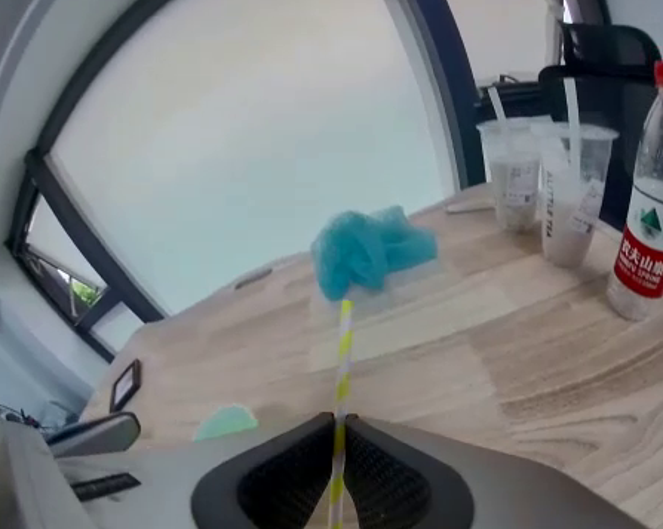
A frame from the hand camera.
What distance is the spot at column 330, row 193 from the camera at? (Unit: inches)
32.8 in.

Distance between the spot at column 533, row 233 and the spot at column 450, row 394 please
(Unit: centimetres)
28.6 cm.

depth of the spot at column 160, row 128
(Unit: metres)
0.671 m.

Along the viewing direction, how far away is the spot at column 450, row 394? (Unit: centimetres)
15.9 cm.

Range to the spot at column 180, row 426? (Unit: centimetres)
24.7 cm.

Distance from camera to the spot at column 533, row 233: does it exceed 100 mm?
Yes.

